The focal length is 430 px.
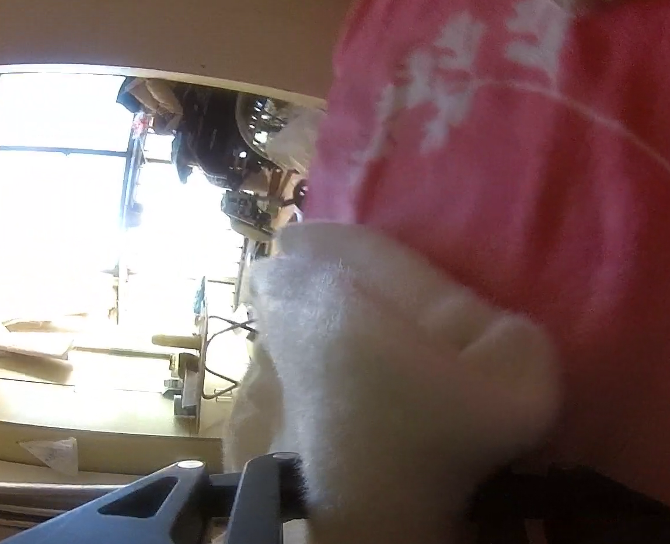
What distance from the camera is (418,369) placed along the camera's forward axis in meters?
0.092

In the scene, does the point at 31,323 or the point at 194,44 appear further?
the point at 31,323

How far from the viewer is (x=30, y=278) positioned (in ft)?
8.707

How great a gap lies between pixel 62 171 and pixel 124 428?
1919 mm

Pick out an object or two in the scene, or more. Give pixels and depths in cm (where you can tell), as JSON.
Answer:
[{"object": "bright window", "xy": [53, 167]}, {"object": "beige box", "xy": [89, 423], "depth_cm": 177.0}]

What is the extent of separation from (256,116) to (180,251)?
1.677m

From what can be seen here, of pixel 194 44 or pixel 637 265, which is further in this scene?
pixel 194 44

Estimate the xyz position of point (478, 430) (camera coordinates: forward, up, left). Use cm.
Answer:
(8.2, -3.2, -2.9)

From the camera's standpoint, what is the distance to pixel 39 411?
1737 millimetres

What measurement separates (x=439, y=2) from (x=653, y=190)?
0.163 metres

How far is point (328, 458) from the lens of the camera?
3.49 inches

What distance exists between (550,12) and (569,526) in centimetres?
15.2

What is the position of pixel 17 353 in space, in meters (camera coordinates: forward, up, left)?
(2.029, -0.381, 1.877)

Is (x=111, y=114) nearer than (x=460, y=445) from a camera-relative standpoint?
No

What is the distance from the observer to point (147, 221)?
2906 mm

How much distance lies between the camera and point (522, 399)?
0.084m

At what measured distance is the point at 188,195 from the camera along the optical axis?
2.936 m

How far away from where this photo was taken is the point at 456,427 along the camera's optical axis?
0.084 meters
